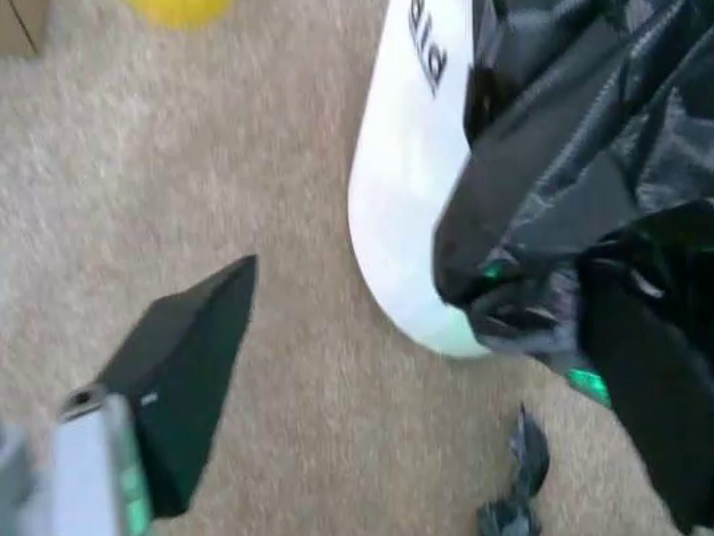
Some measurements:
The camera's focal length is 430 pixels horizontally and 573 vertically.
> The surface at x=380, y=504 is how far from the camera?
approximately 14 inches
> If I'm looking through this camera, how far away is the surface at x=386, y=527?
approximately 14 inches
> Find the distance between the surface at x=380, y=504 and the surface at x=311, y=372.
approximately 4 inches
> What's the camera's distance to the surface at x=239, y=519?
approximately 13 inches
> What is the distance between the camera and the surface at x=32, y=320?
approximately 13 inches
